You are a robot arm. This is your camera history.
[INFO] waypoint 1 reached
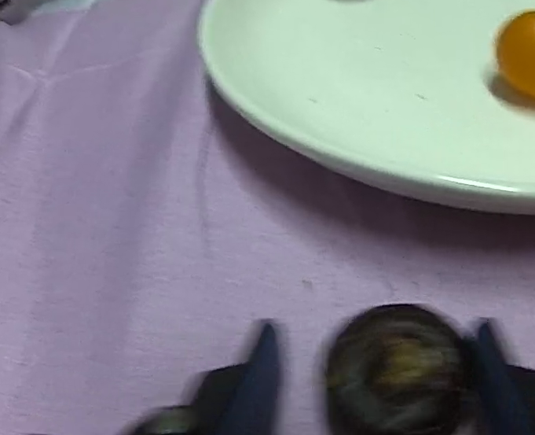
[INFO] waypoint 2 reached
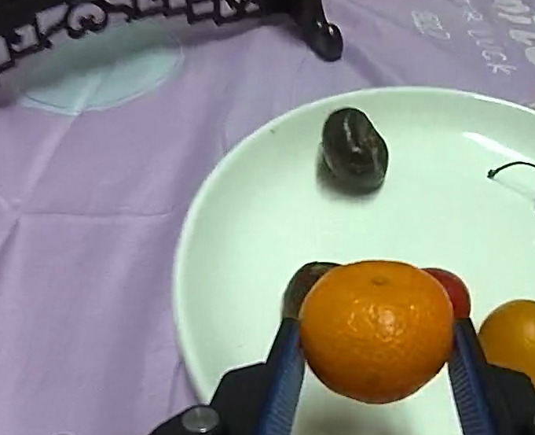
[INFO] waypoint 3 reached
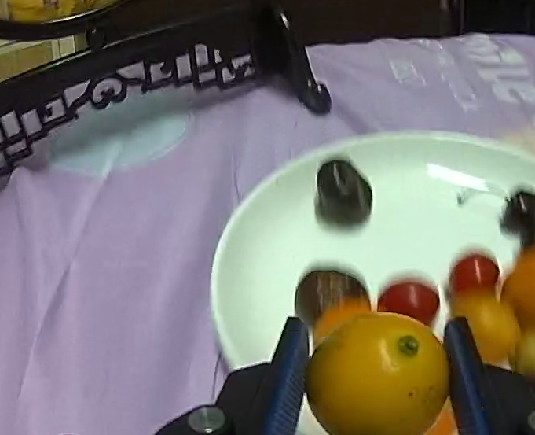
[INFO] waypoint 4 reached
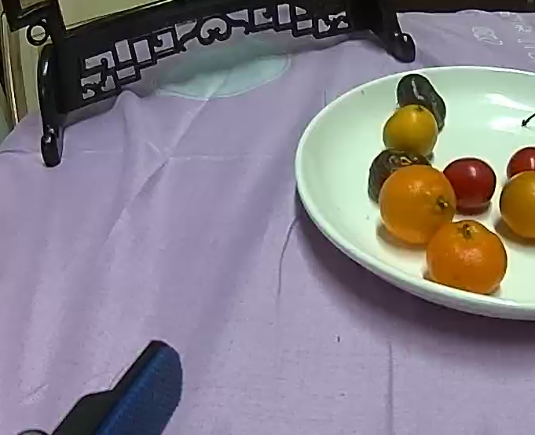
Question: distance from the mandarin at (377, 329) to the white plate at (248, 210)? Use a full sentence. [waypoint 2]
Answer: The distance separating the mandarin at (377, 329) and the white plate at (248, 210) is roughly 137 mm.

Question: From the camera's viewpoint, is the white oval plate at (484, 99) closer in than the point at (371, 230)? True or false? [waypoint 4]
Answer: False.

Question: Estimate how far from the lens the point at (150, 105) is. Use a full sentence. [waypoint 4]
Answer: Seen from the camera, the point at (150, 105) lies at a depth of 481 mm.

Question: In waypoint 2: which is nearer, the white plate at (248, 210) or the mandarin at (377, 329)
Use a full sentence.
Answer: The white plate at (248, 210) and the mandarin at (377, 329) differ in depth, and the closer of them is the mandarin.

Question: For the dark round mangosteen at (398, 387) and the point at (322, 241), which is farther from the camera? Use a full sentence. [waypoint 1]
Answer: Measured from the camera, the farther of the dark round mangosteen at (398, 387) and the point at (322, 241) is the point at (322, 241).

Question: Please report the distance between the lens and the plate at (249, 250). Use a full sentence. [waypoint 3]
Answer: Looking through the camera, the plate at (249, 250) is about 284 mm away.

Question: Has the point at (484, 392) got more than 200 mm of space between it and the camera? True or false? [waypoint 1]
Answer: False.

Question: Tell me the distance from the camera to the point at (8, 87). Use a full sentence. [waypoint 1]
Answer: The range from the camera to the point at (8, 87) is 270 mm.

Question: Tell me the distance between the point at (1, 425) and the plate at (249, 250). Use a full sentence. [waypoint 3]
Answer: distance from the point at (1, 425) to the plate at (249, 250) is roughly 186 mm

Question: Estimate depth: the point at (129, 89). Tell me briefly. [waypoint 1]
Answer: The depth of the point at (129, 89) is 243 mm.

